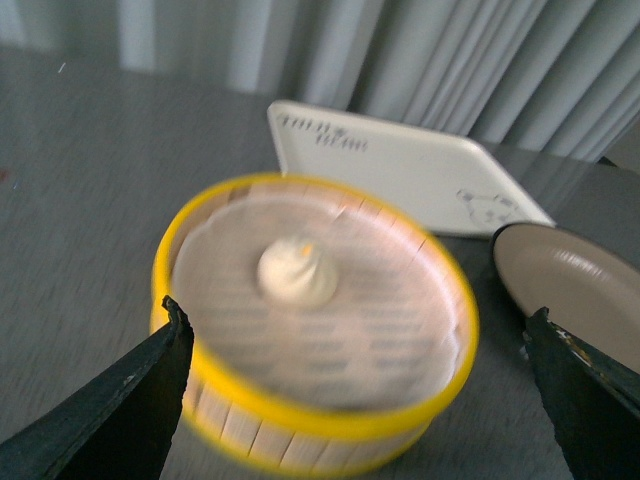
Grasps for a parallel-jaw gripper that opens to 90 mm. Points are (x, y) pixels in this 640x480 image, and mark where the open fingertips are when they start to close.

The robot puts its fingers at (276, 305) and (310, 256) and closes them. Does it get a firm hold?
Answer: Yes

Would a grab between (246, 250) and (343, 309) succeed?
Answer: Yes

